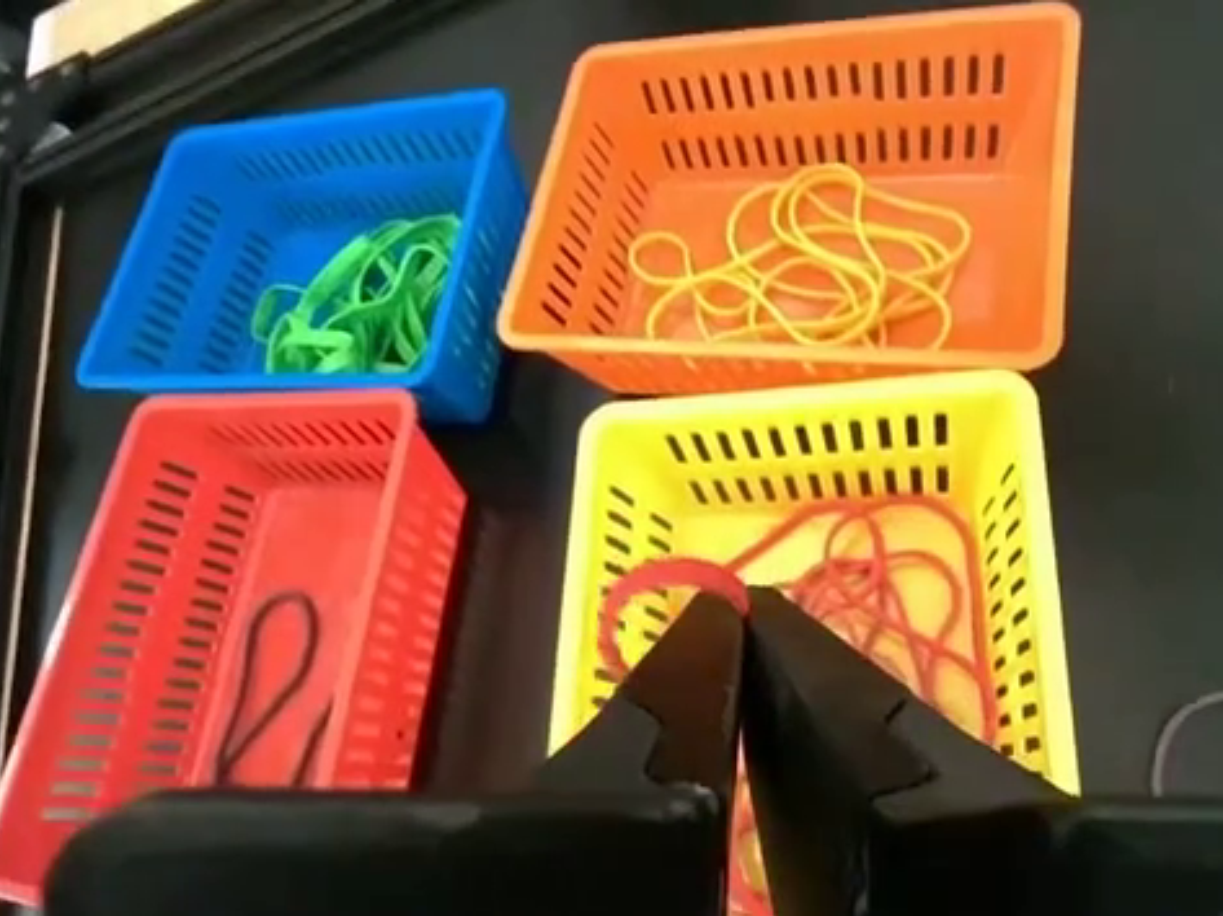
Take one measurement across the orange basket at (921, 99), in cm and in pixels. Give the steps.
Physical span ≈ 15.2 cm
Edges: (528, 222), (1070, 183)
Span in pixels = sqrt((1070 - 528)^2 + (222 - 183)^2) = 543 px
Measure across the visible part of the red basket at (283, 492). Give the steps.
Physical span ≈ 11.7 cm
Edges: (68, 598), (416, 722)
Span in pixels = sqrt((416 - 68)^2 + (722 - 598)^2) = 369 px
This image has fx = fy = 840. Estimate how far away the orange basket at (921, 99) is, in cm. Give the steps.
Distance from the camera = focal length * physical span / span in pixels = 840 * 15.2 / 543 = 23.5 cm
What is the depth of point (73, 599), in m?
0.260
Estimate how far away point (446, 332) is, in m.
0.257
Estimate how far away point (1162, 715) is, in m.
0.211
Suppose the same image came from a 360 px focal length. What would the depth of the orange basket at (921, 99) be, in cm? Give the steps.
Distance from the camera = focal length * physical span / span in pixels = 360 * 15.2 / 543 = 10.1 cm
